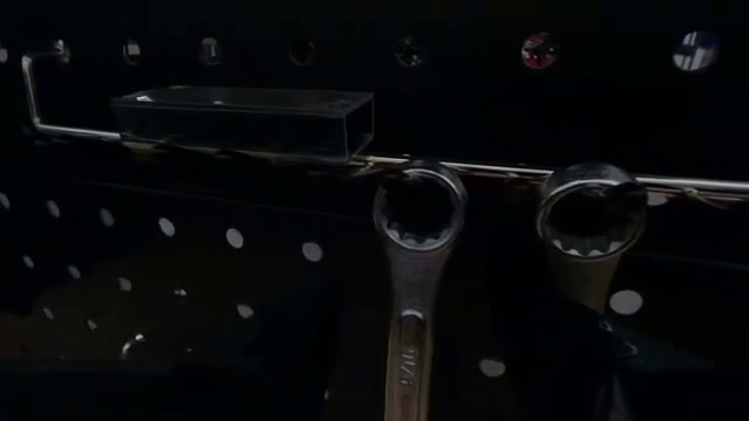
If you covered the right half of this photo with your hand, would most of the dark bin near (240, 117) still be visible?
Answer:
yes
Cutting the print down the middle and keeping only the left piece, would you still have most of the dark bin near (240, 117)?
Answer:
yes
